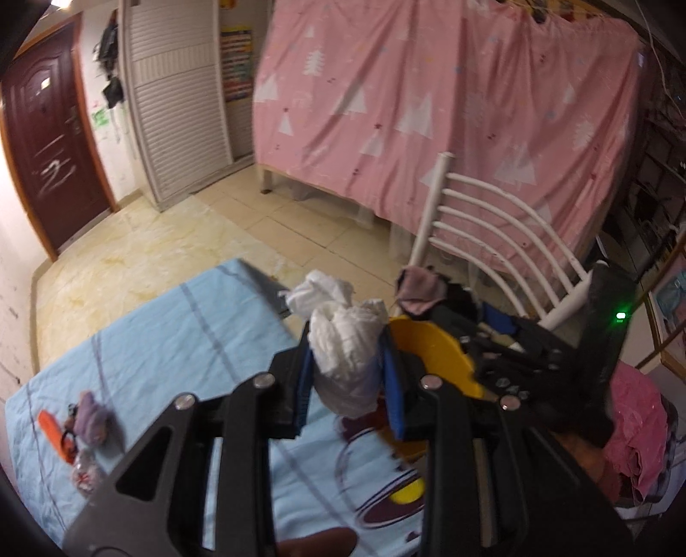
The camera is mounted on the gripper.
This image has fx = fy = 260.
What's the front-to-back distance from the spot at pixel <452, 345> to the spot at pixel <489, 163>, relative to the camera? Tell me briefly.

Depth difference is 0.602m.

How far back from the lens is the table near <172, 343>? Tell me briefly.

About 0.245m.

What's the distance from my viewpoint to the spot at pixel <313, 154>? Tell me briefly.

Looks like 1.390m.

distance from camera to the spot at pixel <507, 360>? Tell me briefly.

The depth is 0.133m.

